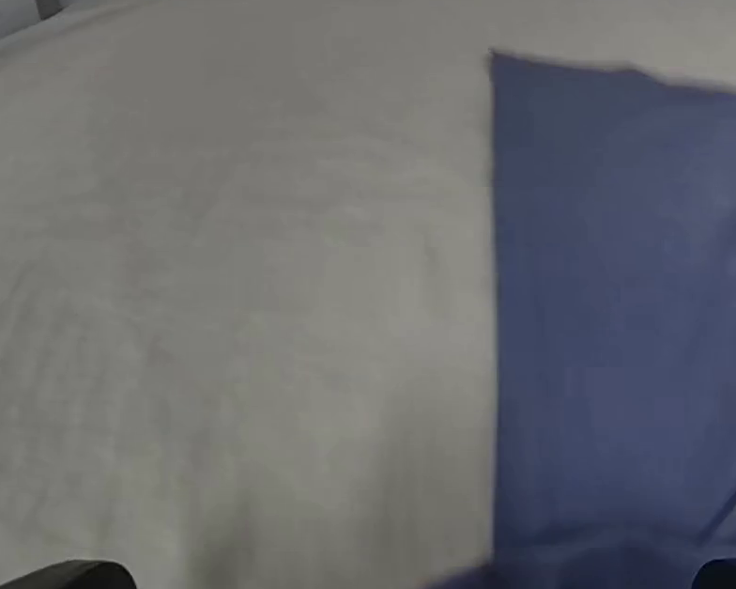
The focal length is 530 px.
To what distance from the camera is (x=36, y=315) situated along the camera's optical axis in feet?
0.811

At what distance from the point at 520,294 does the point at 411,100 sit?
20.8 cm

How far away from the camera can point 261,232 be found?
27.7 centimetres

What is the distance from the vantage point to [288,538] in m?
0.161

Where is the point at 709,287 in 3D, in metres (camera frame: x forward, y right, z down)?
(0.225, 0.167, -0.004)

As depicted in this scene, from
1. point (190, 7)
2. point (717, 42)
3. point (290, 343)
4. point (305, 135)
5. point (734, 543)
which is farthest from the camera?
point (190, 7)

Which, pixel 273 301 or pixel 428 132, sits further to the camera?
pixel 428 132

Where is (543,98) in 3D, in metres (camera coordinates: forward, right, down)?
(0.366, 0.128, -0.148)

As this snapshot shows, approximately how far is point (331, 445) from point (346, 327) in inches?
2.23

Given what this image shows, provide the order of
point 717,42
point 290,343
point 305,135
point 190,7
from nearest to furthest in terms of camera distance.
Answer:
point 290,343 < point 305,135 < point 717,42 < point 190,7

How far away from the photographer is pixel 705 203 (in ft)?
0.885

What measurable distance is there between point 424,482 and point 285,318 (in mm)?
97

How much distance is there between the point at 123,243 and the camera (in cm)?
28.1

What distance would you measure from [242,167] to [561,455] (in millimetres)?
254

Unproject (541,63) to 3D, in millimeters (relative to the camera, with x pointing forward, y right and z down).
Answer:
(417, 146, -202)

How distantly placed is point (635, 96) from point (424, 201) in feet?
0.728

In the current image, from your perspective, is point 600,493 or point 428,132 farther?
point 428,132

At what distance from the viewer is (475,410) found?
0.191 meters

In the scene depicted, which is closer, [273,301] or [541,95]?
[273,301]

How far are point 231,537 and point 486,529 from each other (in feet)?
0.277

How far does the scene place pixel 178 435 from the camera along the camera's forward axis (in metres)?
0.192

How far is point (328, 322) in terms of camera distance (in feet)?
0.747

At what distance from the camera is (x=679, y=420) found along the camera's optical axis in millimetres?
178
